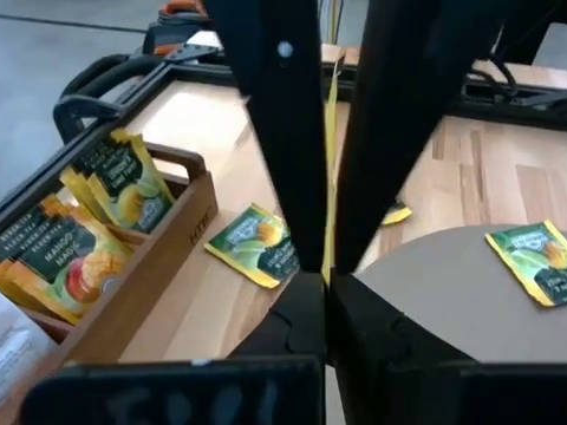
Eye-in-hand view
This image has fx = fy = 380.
camera to the spot at pixel (207, 126) distance pls
(A) 205.1 cm
(B) 46.2 cm
(C) 97.3 cm
B

Estimate the distance from the camera to the spot at pixel (39, 25).
(A) 164.6 cm
(B) 308.9 cm
(C) 87.7 cm
B

How much distance separates the camera from the spot at pixel (209, 306)?
(A) 29.0 cm
(B) 115.5 cm
(C) 57.8 cm
A

Which is nearer to us in this shot, the spot at pixel (285, 122) or the spot at pixel (69, 257)?
(A) the spot at pixel (285, 122)
(B) the spot at pixel (69, 257)
A

Tell me how far into the scene the spot at pixel (57, 399) sits, measured from the camera.
(A) 2.5 cm
(B) 3.7 cm
(C) 5.3 cm
(D) 1.8 cm
B

I want to know how far the spot at pixel (97, 210) is from the camera.
(A) 28.4 cm
(B) 46.5 cm
A

